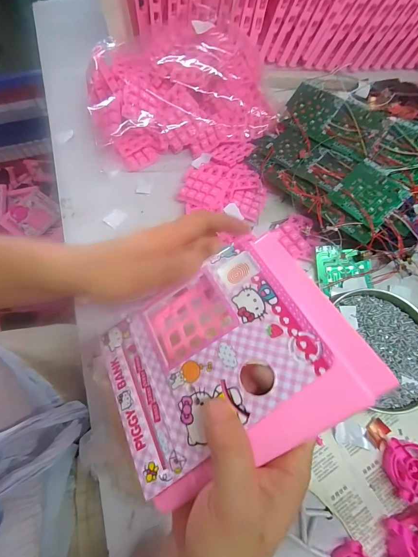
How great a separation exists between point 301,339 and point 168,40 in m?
0.462

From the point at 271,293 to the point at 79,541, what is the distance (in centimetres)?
36.7

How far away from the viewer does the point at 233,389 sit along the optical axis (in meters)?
0.175

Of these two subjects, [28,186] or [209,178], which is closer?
[209,178]

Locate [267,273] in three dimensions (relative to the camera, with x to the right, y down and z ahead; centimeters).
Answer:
(4.0, -0.3, 19.1)

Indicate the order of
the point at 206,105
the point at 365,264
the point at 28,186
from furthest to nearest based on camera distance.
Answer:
1. the point at 28,186
2. the point at 206,105
3. the point at 365,264

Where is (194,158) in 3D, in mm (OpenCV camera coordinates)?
(-22, -180, 421)

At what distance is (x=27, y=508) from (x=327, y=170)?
0.475 m

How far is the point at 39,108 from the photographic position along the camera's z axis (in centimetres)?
90.5

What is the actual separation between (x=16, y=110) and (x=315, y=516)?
124.1 centimetres

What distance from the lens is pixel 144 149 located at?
41.7cm

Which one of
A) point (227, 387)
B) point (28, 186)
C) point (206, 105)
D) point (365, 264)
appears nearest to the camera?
point (227, 387)

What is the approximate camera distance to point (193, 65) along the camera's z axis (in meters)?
0.383

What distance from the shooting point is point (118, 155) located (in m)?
0.407

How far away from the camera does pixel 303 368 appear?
16.3cm

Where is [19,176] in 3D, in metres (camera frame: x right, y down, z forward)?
(-0.744, -0.399, 1.071)

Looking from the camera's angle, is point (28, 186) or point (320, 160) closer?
point (320, 160)

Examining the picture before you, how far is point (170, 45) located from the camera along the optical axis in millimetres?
406

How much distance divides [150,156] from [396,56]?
426mm

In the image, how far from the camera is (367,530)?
0.952ft

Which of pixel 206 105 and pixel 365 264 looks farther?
pixel 206 105

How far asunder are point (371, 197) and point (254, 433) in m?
0.326

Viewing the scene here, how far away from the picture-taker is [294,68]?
1.560 ft
